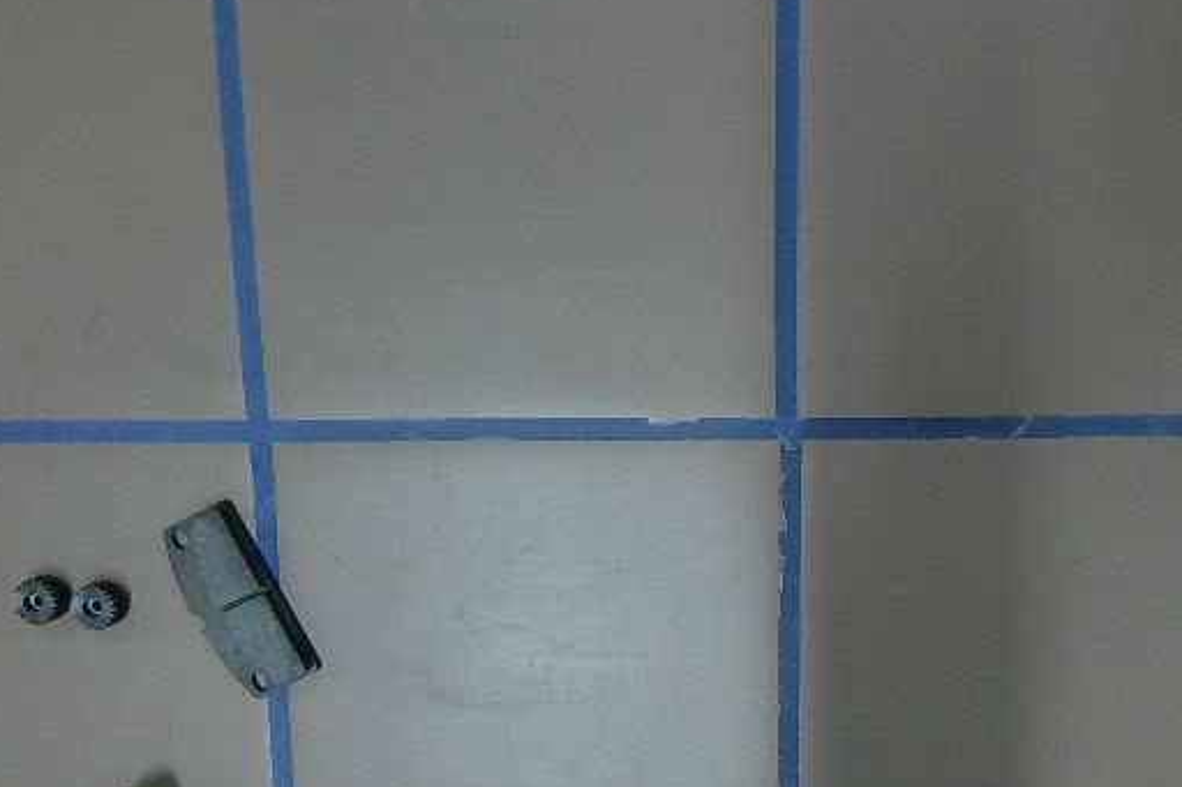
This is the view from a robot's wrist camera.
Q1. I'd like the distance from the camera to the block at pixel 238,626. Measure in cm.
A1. 49.1 cm.

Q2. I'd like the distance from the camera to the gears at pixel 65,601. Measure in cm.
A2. 49.9 cm.

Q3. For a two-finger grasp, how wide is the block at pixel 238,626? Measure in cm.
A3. 4.1 cm.

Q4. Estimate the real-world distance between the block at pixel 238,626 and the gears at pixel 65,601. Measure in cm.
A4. 8.6 cm.

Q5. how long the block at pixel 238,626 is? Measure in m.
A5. 0.089 m.

